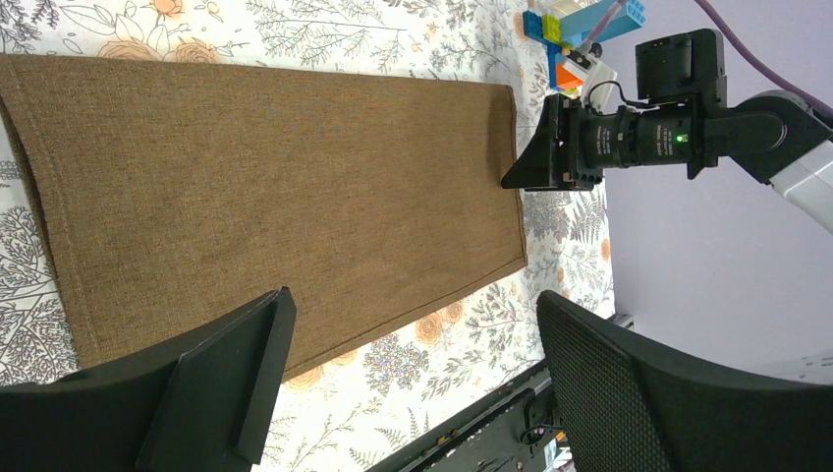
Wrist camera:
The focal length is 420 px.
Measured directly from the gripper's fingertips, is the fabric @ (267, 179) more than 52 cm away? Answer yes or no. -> no
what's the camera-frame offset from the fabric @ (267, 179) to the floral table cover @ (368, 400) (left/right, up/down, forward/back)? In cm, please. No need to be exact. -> right 7 cm, down 19 cm, forward 6 cm
